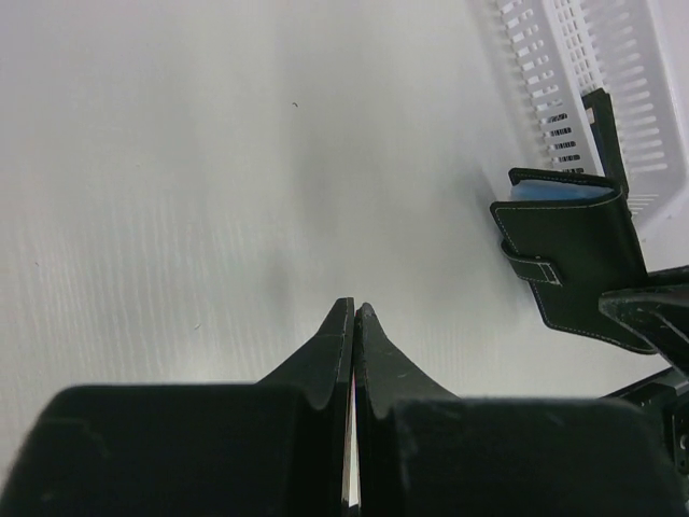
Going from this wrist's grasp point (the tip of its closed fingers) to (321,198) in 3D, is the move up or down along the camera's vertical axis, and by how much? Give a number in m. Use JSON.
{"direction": "up", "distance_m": 0.052}

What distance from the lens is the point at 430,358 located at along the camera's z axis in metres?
0.27

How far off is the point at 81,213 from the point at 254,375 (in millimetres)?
112

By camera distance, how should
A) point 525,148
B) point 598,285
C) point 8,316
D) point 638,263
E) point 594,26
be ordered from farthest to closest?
point 594,26 → point 525,148 → point 598,285 → point 638,263 → point 8,316

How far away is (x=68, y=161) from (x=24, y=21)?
0.06 m

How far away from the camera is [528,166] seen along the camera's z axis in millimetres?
295

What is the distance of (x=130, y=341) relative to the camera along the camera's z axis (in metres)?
0.19

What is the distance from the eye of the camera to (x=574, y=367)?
329 millimetres

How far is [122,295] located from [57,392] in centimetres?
4.9

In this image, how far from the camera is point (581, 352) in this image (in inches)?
13.05

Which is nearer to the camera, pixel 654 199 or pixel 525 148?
pixel 525 148

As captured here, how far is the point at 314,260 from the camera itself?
0.23 meters

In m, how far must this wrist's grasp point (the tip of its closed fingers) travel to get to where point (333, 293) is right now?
0.09

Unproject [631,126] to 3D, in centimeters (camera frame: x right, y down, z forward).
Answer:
(22.2, -10.5, 32.8)

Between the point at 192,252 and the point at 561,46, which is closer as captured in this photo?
the point at 192,252

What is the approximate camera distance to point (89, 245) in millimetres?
185

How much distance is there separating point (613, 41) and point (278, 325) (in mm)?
330

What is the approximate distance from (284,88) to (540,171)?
0.15 meters

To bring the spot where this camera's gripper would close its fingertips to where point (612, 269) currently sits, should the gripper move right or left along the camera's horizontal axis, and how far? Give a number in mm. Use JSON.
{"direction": "right", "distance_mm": 136}

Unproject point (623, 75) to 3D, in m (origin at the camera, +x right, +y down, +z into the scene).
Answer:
(0.211, -0.141, 0.321)

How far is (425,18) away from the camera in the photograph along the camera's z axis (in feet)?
0.83

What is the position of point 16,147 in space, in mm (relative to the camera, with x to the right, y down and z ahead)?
(-138, -46, 172)

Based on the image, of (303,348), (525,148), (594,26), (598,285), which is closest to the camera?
(303,348)

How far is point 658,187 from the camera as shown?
325 millimetres

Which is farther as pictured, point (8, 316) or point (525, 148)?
point (525, 148)

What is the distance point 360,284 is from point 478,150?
0.12m

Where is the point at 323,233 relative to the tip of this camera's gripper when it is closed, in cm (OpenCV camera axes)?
(-1.6, -3.3, 8.3)
